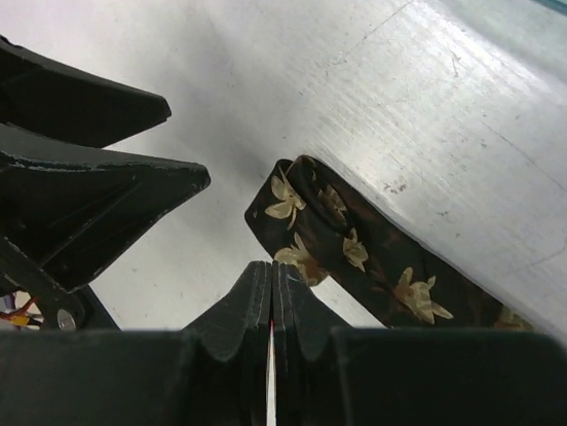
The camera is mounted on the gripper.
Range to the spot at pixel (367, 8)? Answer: 19.6 cm, roughly.
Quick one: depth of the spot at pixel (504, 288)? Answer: 19.0 cm from the camera.
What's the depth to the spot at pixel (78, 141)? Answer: 21.4 cm from the camera.
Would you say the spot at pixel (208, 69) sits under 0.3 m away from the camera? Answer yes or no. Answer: yes
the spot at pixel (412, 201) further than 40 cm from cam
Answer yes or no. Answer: no
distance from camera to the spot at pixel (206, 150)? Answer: The depth is 26.7 cm.
